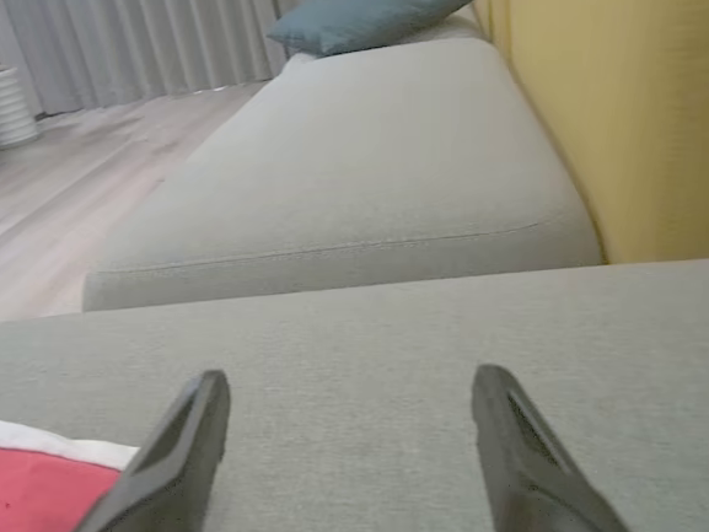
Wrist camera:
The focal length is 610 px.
Which sits closer to the camera, the surface at [644, 195] or the surface at [476, 522], in this frame? Reply in plain English. The closer one is the surface at [476, 522].
What depth would a depth sensor at the camera report for the surface at [349, 483]? Reply in plain English. Approximately 25.0 cm.
From this vantage point, how far off is the surface at [392, 498]? Reply in plain English. Approximately 24.0 cm.
Is the surface at [230, 4] farther from the camera than the surface at [181, 366]? (Y/N) Y
How distant is the surface at [230, 4] from the surface at [644, 195]? Reply in plain English. Estimated: 360.1 cm.
depth from camera for the surface at [386, 525]
Reply in plain English. Around 22.8 cm.
